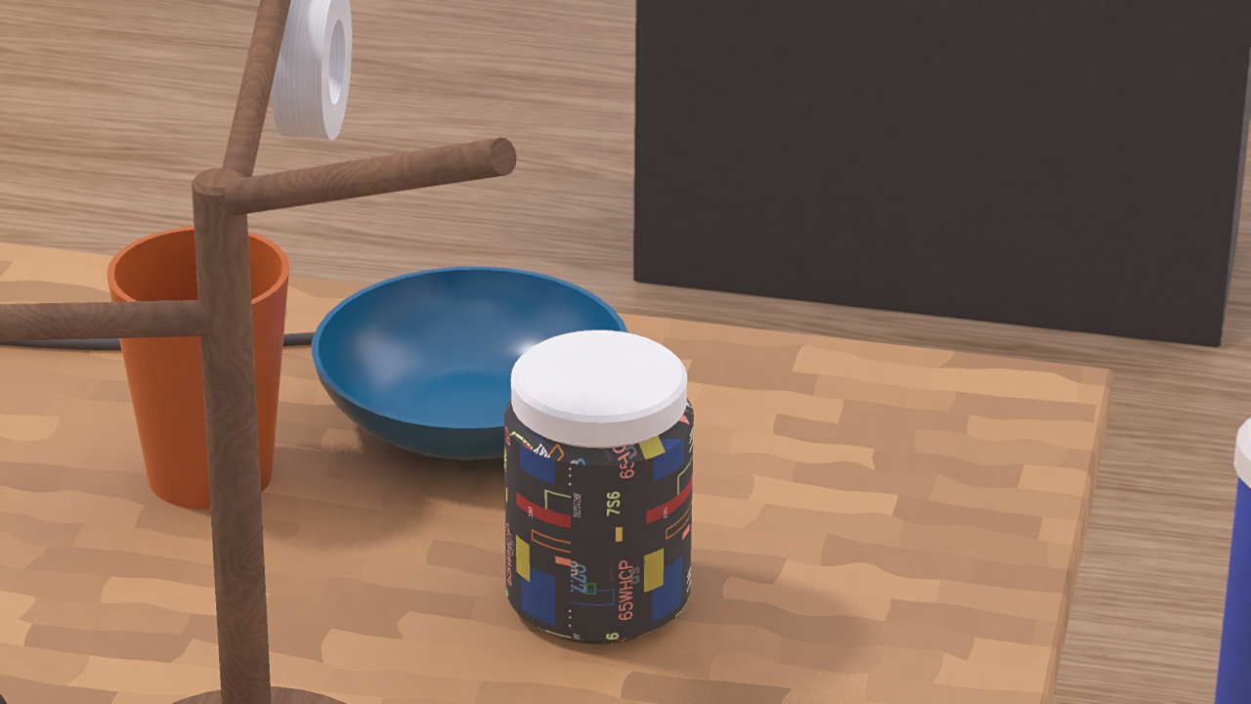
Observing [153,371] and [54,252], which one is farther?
[54,252]

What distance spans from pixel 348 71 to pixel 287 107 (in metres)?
0.052

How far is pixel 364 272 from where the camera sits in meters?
3.435

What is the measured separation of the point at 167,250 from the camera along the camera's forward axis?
162.9 cm

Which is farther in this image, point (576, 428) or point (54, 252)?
point (54, 252)

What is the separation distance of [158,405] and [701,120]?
1.756 m

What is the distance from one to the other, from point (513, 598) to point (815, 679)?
0.423ft

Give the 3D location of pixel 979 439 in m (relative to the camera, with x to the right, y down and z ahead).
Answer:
(0.157, 0.039, 1.682)

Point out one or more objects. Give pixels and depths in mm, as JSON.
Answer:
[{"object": "bowl", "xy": [445, 352], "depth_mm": 1729}, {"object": "jar", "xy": [598, 487], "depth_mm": 1499}]

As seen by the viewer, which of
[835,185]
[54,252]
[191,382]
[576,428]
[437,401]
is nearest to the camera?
[576,428]

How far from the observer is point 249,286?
1.335 m

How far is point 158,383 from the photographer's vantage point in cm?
159.2

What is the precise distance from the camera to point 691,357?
1742 mm

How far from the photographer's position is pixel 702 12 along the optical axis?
10.723 ft

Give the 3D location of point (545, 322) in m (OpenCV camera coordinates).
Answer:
(-0.036, -0.014, 1.729)

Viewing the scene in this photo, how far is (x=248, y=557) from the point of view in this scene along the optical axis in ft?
4.546

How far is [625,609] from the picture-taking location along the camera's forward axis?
153.1 centimetres

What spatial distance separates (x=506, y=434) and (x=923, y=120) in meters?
1.797
